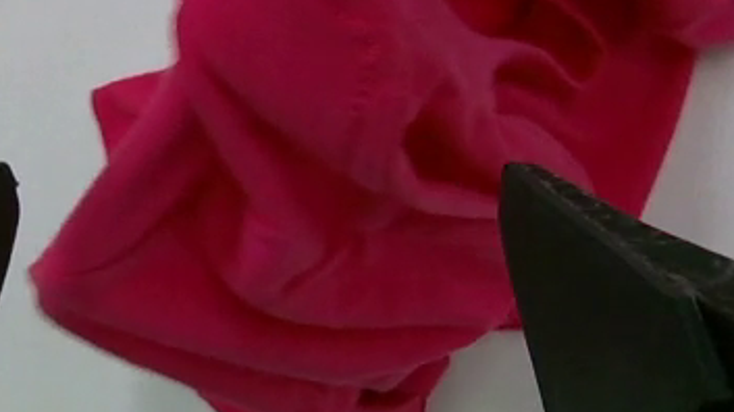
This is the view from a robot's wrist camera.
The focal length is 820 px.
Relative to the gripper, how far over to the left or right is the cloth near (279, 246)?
0.5 centimeters right

